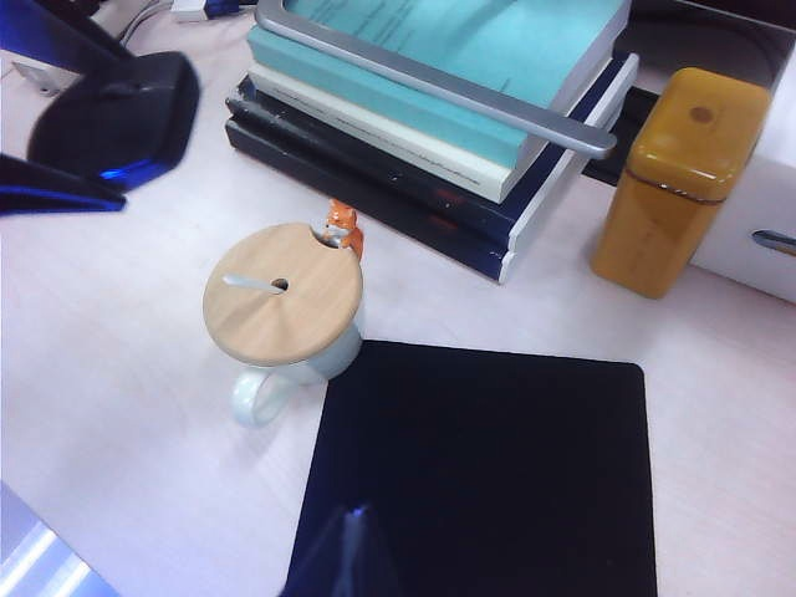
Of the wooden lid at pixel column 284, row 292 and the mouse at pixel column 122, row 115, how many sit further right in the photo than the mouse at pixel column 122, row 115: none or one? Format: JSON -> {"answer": "one"}
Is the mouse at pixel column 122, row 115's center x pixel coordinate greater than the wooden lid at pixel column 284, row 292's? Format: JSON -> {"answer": "no"}
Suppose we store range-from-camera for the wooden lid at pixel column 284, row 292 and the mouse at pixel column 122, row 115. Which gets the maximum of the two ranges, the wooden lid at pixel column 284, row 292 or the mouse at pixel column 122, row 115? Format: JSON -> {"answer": "the wooden lid"}
